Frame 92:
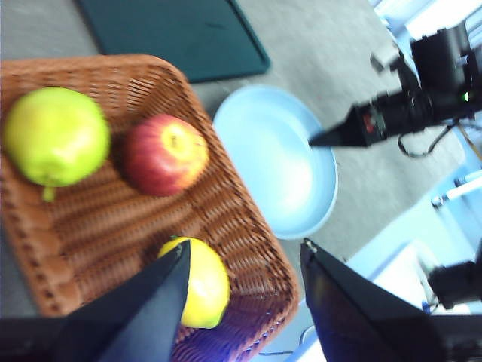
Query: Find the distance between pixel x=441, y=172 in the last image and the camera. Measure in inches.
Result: 29.7 inches
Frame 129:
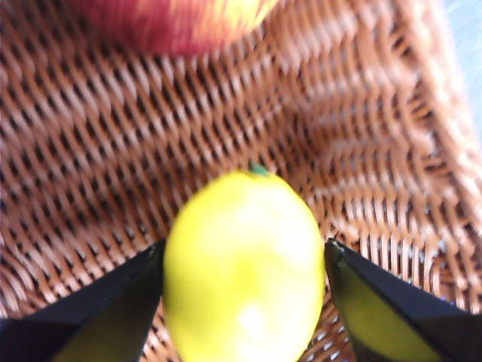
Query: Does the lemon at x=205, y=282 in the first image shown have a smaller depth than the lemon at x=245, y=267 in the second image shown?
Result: No
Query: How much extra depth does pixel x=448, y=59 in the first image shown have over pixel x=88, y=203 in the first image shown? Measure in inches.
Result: 2.4 inches
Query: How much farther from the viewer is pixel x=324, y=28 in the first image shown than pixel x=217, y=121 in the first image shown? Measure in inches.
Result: 11.5 inches
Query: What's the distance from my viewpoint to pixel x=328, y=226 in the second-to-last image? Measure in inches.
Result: 19.1 inches
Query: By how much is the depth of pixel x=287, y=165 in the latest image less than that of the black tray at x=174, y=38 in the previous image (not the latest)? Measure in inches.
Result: 12.1 inches
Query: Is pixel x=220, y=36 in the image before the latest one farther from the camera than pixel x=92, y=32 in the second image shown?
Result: Yes
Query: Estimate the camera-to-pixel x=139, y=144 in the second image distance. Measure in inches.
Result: 5.6 inches
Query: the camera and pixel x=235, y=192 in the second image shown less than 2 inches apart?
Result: No
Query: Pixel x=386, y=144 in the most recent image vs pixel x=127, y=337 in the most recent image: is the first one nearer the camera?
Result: No
